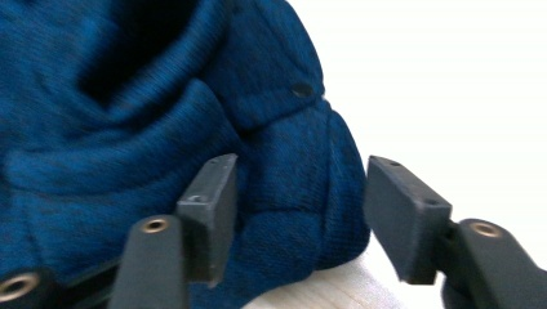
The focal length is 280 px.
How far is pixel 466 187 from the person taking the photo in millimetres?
133

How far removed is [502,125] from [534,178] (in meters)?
0.030

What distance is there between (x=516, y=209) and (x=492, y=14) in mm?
130

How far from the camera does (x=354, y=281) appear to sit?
119 mm

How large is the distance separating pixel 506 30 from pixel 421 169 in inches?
4.77

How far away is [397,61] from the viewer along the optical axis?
6.62 inches

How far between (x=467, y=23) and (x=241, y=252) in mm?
197

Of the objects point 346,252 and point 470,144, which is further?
point 470,144

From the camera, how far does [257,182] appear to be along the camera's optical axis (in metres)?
0.117

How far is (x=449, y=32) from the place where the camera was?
0.575 feet

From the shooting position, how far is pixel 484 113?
0.149 metres

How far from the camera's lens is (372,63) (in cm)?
16.8

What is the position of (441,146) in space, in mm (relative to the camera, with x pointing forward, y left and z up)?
(144, -87, 4)

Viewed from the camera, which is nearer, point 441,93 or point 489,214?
point 489,214

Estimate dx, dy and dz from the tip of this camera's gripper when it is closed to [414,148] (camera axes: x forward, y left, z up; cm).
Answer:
(3.0, -6.3, 0.9)

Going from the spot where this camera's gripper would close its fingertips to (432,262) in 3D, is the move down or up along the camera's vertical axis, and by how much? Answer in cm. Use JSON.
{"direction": "down", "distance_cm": 2.2}

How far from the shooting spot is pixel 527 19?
0.176 meters

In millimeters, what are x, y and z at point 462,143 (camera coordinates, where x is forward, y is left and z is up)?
(143, -97, 5)

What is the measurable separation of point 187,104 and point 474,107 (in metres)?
0.150

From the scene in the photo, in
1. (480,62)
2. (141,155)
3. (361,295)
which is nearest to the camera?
(141,155)

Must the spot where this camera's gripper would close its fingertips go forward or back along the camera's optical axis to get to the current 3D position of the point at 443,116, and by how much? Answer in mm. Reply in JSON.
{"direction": "forward", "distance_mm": 38}

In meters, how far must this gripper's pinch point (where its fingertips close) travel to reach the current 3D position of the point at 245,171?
0.022

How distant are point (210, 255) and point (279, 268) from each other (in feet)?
0.102

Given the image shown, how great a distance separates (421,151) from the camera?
141mm

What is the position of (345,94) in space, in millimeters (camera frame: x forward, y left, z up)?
(161, -41, 34)

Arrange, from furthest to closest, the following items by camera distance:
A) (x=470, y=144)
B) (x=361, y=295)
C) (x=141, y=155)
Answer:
(x=470, y=144), (x=361, y=295), (x=141, y=155)

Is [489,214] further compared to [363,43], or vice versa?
[363,43]
